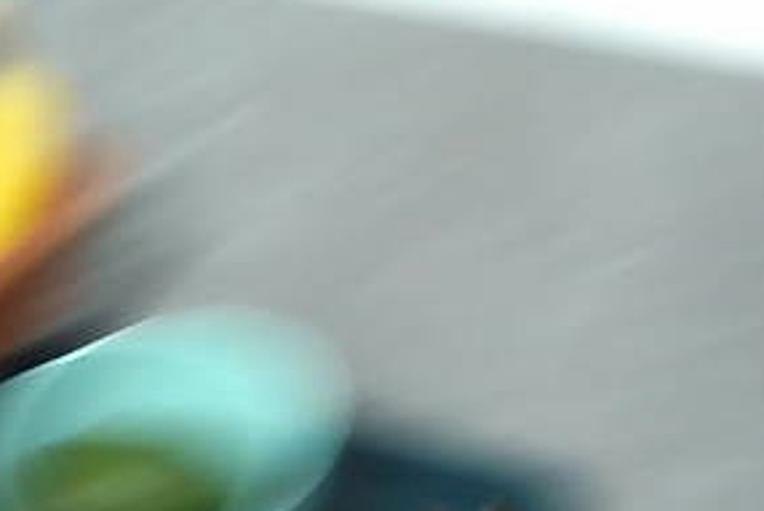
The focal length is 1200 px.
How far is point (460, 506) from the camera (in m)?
0.462
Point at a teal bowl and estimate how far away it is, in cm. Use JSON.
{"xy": [236, 383], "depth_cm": 46.5}
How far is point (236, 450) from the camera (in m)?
0.456
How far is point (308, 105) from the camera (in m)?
0.706
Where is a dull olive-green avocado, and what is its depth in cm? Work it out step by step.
Location: (134, 501)
Edge pixels: (24, 491), (221, 505)
Span in pixels = sqrt((221 - 24)^2 + (505 - 491)^2) = 197 px
Real span: about 7.0 cm
Distance from the camera = focal length * real span / span in pixels = 1200 * 7.0 / 197 = 42.6 cm
